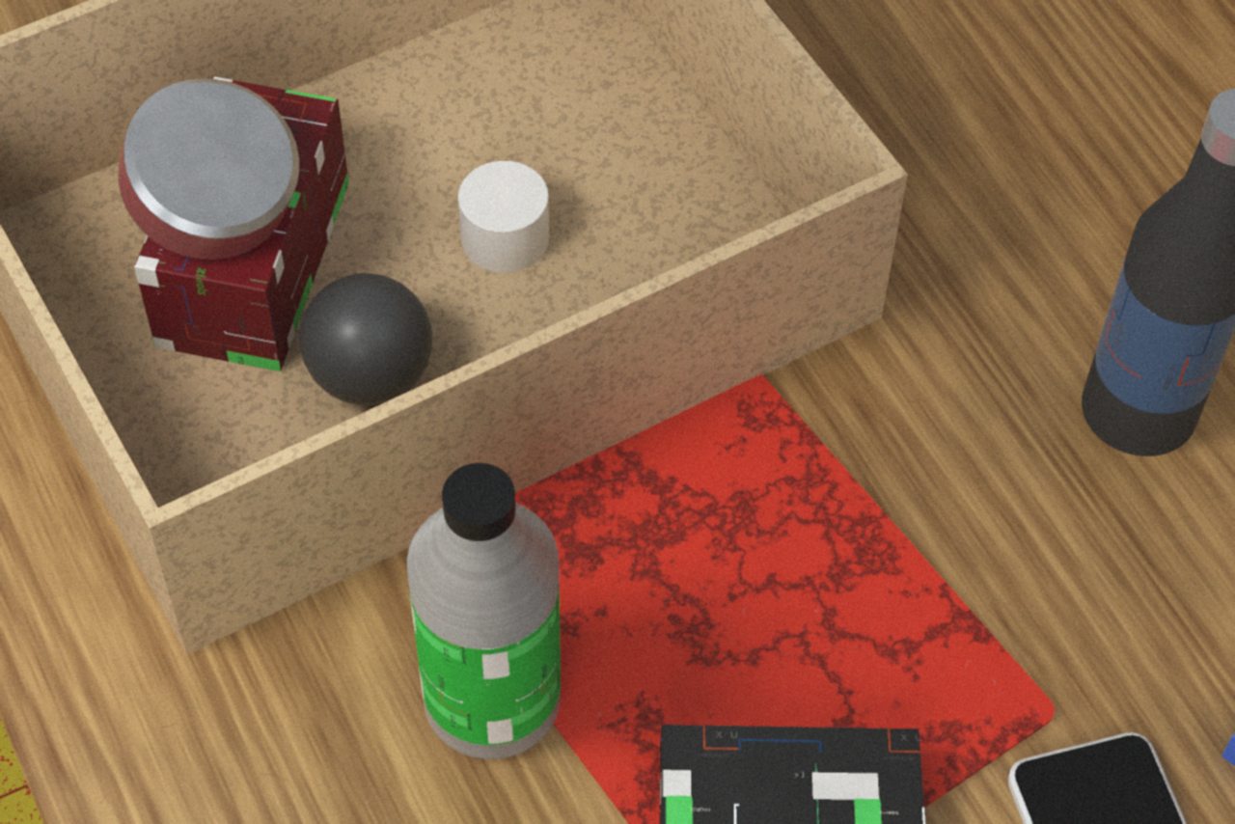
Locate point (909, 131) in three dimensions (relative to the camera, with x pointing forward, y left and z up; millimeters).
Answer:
(1327, -162, 156)

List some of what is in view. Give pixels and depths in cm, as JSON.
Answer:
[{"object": "bottle", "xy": [486, 617], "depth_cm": 100.1}, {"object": "cylinder", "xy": [504, 216], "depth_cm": 124.1}]

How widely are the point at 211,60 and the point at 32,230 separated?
0.132 meters

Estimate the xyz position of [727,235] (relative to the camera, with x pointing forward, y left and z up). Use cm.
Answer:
(128.2, -5.9, 9.5)

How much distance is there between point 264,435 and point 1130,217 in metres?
0.480

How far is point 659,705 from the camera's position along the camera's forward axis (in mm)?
1128

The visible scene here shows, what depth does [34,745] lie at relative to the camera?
1.116 m

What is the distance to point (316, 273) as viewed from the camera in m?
1.264

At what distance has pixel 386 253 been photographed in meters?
1.272

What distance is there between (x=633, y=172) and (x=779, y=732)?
0.356 metres

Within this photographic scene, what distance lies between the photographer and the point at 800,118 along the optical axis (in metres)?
1.222

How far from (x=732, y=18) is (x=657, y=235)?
0.403ft

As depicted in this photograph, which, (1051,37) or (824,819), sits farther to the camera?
(1051,37)

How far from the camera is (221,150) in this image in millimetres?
1158

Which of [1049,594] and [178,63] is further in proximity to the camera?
[178,63]

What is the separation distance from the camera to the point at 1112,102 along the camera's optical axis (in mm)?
1341

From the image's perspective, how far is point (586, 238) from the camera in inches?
50.36

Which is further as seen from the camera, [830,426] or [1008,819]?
[830,426]
